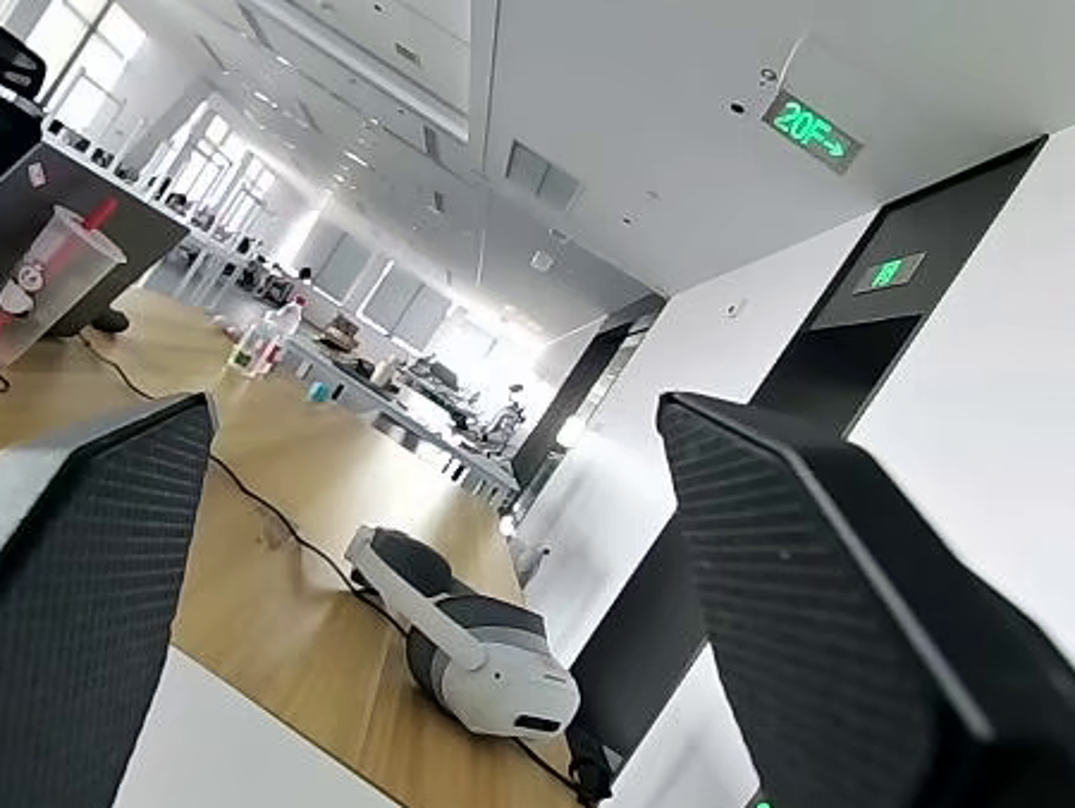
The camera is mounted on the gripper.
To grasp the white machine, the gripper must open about 9.6 centimetres.
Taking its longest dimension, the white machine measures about 21.2 centimetres.
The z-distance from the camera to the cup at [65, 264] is 78.1 centimetres.
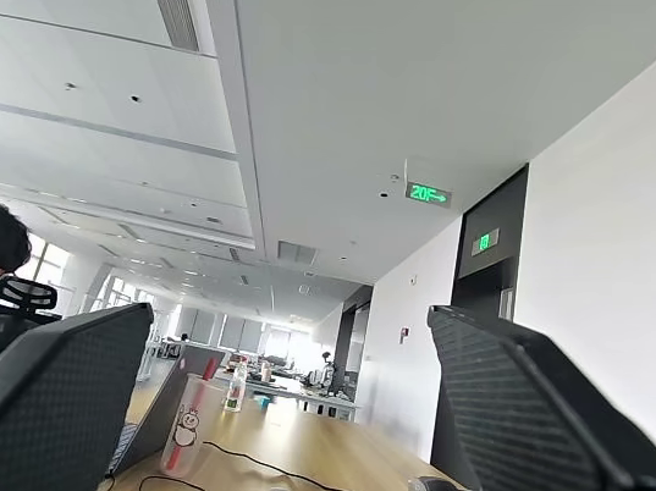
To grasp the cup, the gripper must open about 6.3 centimetres.
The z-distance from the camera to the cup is 68.7 centimetres.
